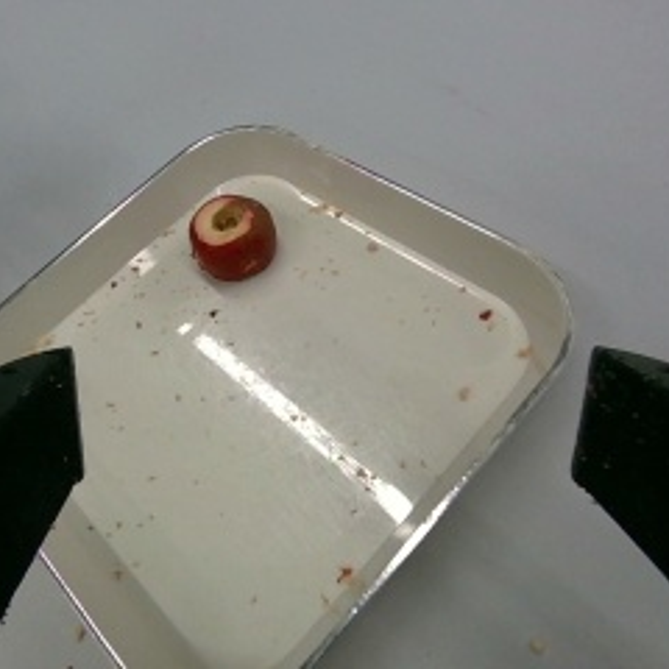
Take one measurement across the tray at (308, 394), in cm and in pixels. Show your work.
Physical size ~ 15.0 cm
Opposite edges: (62, 586), (412, 192)
Apparent size = sqrt((412 - 62)**2 + (586 - 192)**2) = 527 px
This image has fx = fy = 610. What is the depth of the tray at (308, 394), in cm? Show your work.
Distance from the camera = focal length * physical size / apparent size = 610 * 15.0 / 527 = 17.4 cm
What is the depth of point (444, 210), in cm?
18.2
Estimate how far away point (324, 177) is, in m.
0.21
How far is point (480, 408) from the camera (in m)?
0.17
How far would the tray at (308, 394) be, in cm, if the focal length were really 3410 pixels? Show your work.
Distance from the camera = focal length * physical size / apparent size = 3410 * 15.0 / 527 = 97.1 cm
